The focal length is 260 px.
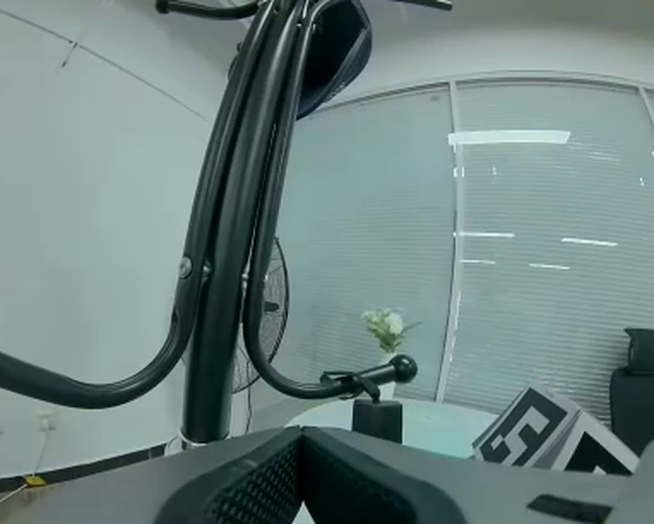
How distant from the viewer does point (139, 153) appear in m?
1.147

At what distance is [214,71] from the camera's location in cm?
153.3

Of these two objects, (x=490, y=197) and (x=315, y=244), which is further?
(x=315, y=244)

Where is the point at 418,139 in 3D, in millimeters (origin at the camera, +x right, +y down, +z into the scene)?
(513, -691, 1374)

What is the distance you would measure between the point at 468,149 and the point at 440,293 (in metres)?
0.759

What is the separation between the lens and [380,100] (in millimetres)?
1540

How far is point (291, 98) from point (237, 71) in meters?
0.047

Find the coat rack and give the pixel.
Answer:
[230, 199]

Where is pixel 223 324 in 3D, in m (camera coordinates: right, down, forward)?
(-0.065, 0.039, 0.150)

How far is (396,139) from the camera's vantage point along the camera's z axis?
4.720ft

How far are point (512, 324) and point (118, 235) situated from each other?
74.23 inches

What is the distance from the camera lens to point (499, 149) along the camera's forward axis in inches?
45.36

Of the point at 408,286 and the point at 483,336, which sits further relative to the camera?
the point at 408,286

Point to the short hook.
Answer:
(379, 370)

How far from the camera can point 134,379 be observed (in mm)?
104

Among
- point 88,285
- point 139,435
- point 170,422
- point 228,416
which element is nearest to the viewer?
point 228,416

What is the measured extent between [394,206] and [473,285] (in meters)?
0.566

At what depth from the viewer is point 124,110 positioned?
3.442 ft

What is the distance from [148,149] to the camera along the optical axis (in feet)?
3.890
